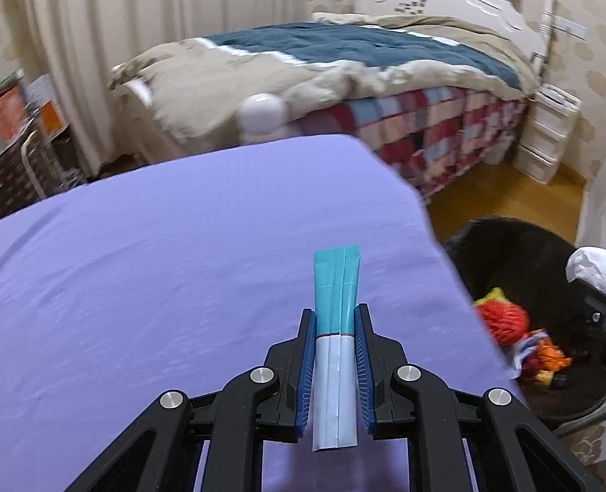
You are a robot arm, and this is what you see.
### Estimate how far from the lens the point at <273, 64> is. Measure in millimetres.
The camera is 472 mm from the point at <273, 64>.

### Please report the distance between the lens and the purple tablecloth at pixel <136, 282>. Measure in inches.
About 7.7 in.

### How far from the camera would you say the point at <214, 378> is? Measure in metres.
Looks like 0.146 m.

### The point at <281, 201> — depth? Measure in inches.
About 9.7 in.

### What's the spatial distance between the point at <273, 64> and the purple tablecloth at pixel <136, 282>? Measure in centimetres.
Around 45.8 cm.

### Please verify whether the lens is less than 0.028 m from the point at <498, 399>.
No.

